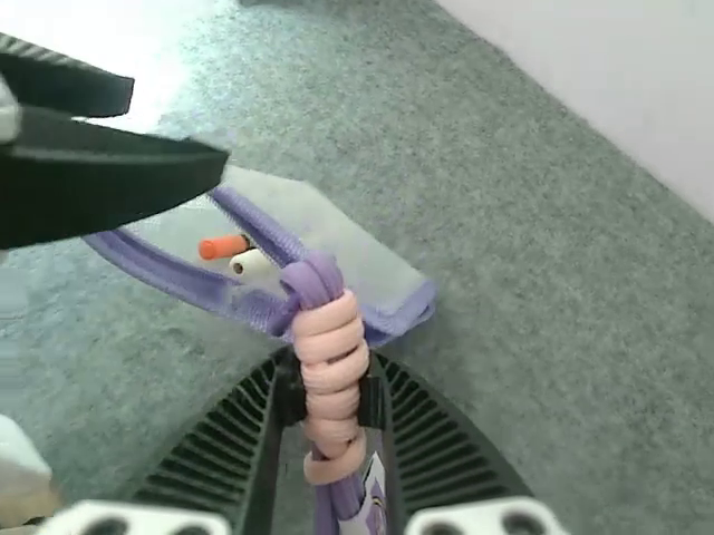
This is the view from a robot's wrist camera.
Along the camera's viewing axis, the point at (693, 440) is 334 mm out.
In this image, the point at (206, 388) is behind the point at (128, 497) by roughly 227 mm.
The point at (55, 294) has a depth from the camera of 316 mm.
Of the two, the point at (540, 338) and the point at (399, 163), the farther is the point at (399, 163).
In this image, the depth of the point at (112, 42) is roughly 428 mm.
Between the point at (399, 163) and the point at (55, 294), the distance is 263 mm.
